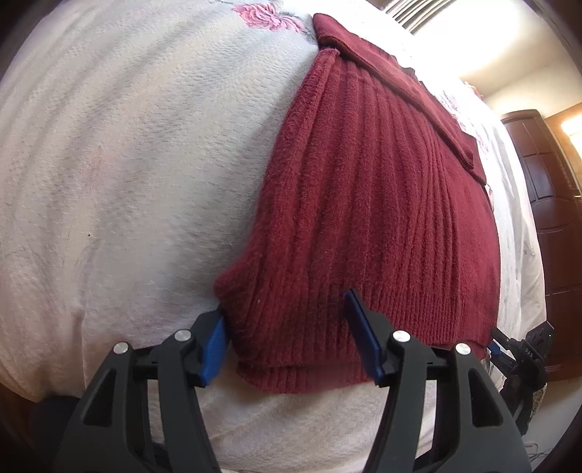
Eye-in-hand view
Query: The spot at pixel (406, 249) or the spot at pixel (445, 139): which one is farther away from the camera?
Result: The spot at pixel (445, 139) is more distant.
Query: Compared to the spot at pixel (244, 271), how much farther from the lens is the spot at pixel (408, 194), in cm?
Result: Around 7.4 cm deeper.
Query: Please identify which of the spot at pixel (371, 74) and the spot at pixel (276, 188) is nearest the camera.
Result: Should be the spot at pixel (276, 188).
Query: Tell me the distance from the viewpoint to the spot at pixel (183, 218). Answer in cm.
Result: About 10.2 cm from the camera.
Query: Please give distance of the spot at pixel (183, 218) from the spot at pixel (244, 271). Answer in cm.
Result: About 4.2 cm apart.
Query: What distance separates the spot at pixel (276, 188) from the spot at pixel (445, 139), in cm?
Result: ~37.2 cm
Query: How far from the spot at pixel (406, 249) is the spot at pixel (408, 194), in cm?
Result: roughly 4.8 cm
